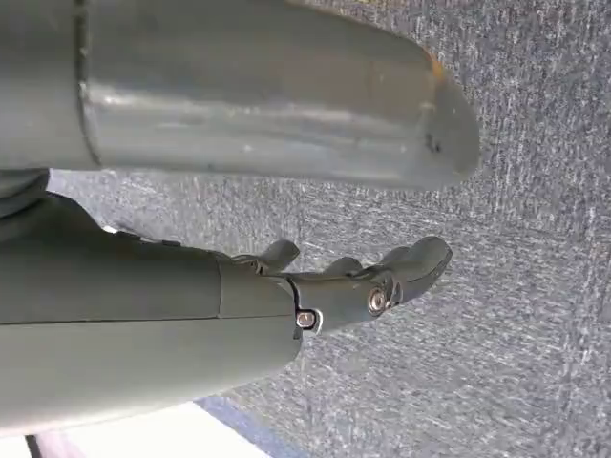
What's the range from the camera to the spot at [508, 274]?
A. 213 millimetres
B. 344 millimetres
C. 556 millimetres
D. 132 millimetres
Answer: C
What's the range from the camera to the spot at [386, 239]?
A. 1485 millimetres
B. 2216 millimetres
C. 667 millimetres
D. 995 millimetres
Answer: C
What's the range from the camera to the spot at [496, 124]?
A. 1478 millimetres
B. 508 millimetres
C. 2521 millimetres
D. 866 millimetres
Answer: B
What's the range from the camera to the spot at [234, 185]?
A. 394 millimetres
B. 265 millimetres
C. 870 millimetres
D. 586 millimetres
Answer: C
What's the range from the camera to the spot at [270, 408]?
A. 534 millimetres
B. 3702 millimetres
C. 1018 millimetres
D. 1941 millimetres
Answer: C
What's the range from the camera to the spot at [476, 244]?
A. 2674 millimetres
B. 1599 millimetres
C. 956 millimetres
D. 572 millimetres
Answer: D
